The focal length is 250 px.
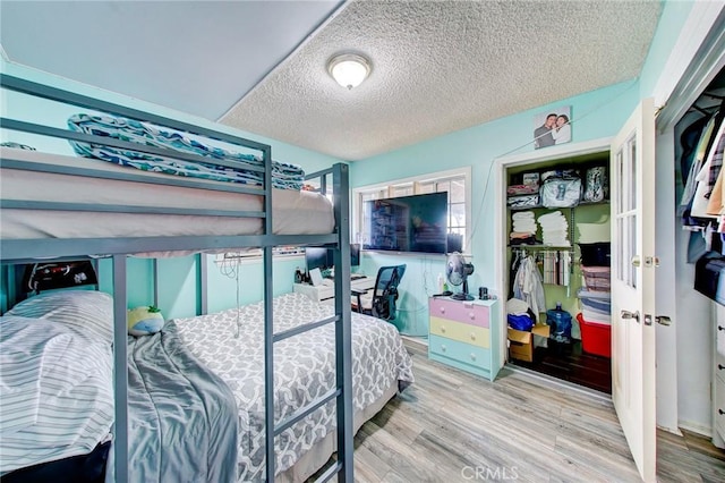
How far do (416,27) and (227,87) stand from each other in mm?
1544

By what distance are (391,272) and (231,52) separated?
2.47 metres

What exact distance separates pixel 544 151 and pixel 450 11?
1.61 metres

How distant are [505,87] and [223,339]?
2.93 metres

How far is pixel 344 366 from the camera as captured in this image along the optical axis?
4.19ft

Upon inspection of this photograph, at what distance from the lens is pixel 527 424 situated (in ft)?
5.87

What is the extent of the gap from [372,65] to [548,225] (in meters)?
2.55

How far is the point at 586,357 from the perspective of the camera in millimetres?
2676

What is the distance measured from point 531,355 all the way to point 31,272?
4.27m

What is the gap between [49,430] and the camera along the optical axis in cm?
69

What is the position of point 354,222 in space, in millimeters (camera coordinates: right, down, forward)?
(-136, -300, 4078)

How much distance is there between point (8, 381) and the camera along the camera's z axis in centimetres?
69

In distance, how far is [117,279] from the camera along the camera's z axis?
695mm

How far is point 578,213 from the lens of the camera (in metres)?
2.86

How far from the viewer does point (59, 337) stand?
0.97m

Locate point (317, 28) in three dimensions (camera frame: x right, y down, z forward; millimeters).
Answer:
(-264, -1252, 1499)

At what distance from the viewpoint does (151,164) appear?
76cm

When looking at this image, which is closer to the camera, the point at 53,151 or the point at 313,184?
the point at 53,151

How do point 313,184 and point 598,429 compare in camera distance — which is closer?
point 598,429

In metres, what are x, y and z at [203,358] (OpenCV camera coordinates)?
(-0.94, 0.69, 1.50)

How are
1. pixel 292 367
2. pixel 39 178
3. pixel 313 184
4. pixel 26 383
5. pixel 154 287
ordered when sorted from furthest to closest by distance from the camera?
pixel 313 184 → pixel 154 287 → pixel 292 367 → pixel 26 383 → pixel 39 178

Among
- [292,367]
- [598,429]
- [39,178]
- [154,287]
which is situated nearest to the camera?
[39,178]

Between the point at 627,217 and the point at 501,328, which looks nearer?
the point at 627,217
